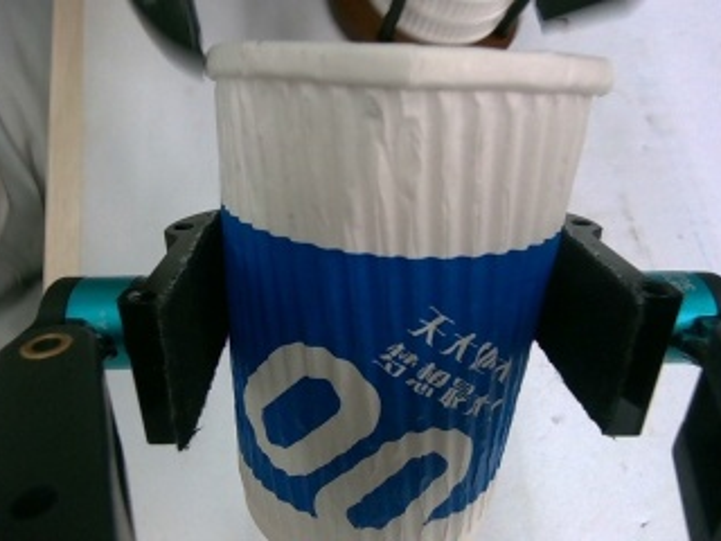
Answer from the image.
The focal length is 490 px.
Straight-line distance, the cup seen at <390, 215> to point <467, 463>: 5 centimetres.
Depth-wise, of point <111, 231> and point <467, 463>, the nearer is point <467, 463>.
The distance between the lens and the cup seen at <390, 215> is 7 centimetres.
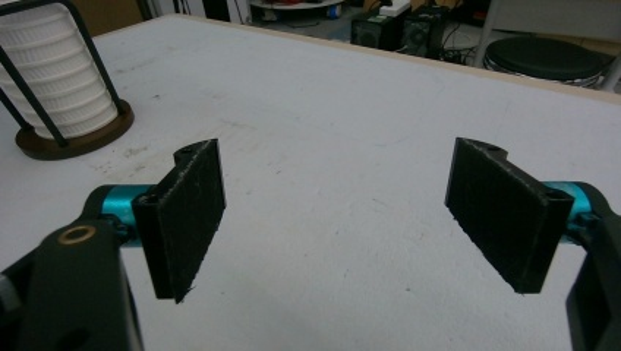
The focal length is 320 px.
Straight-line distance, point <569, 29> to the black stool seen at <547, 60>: 90 centimetres.
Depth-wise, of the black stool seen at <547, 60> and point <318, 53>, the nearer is point <318, 53>.
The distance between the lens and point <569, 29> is 151 centimetres.
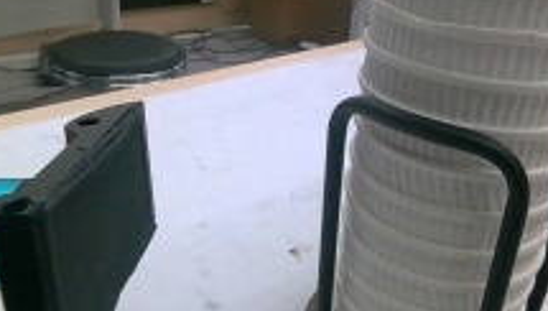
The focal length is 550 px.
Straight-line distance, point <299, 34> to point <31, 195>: 278 centimetres.
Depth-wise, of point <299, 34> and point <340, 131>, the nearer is point <340, 131>.
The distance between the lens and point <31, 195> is 7 centimetres.
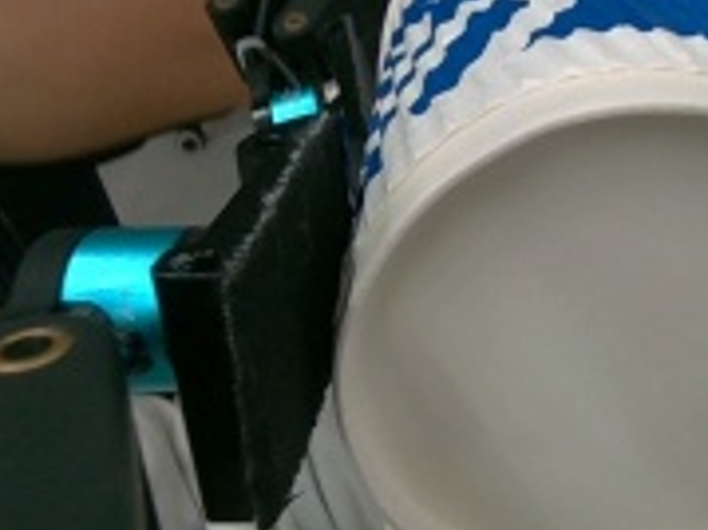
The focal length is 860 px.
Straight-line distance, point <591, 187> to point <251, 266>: 3 centimetres.
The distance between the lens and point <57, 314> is 8 centimetres.
